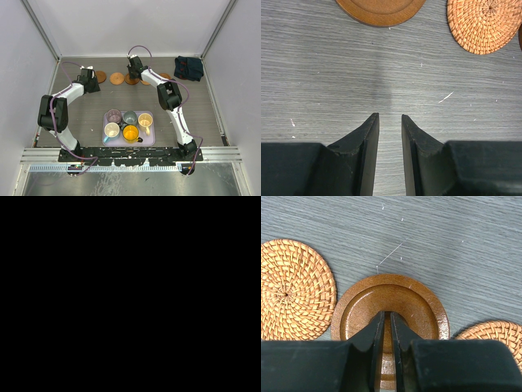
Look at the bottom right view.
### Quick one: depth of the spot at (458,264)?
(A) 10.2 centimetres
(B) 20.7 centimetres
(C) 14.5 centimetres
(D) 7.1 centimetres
C

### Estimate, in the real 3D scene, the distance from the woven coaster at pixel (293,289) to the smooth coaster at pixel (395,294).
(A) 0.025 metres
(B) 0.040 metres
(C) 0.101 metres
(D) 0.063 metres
C

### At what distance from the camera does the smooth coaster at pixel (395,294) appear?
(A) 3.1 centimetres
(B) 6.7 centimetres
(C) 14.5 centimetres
C

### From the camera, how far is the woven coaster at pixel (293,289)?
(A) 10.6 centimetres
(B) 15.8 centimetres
B

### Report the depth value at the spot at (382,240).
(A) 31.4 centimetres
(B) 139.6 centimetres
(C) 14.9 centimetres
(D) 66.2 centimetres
C

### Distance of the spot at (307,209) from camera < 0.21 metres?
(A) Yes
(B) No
A

